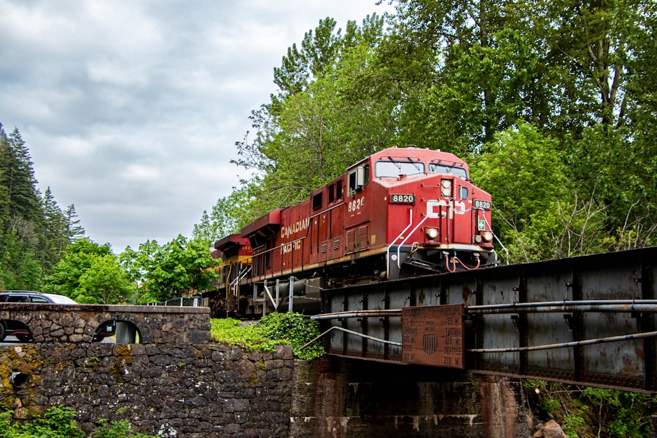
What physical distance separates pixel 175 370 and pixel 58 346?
248 cm

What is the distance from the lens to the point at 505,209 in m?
24.1

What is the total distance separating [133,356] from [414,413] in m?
6.67

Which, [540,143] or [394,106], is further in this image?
[394,106]

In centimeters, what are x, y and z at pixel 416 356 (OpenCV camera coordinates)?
(147, 230, 1015)

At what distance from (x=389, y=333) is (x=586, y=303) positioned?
525 centimetres

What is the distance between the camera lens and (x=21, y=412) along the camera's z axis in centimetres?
1224

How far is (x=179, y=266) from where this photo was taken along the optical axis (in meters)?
22.9

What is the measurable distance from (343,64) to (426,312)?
2846cm

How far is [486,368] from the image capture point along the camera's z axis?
9.19 meters

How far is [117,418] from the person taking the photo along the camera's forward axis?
1270 centimetres

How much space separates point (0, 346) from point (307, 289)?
7813mm

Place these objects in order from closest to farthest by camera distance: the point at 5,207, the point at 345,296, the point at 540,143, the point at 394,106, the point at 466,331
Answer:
1. the point at 466,331
2. the point at 345,296
3. the point at 540,143
4. the point at 394,106
5. the point at 5,207

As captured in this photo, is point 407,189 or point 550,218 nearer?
point 407,189

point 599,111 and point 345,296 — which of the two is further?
point 599,111

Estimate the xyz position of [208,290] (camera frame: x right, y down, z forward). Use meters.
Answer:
(-5.84, 3.49, 29.48)

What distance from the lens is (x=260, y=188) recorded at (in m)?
36.3

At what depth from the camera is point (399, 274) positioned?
527 inches

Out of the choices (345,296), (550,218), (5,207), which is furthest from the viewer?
(5,207)

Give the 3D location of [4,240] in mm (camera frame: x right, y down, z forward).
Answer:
(-38858, 2598, 72562)

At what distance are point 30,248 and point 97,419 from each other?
237 ft

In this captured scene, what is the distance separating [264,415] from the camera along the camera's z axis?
13766 millimetres

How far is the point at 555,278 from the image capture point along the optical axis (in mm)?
7930
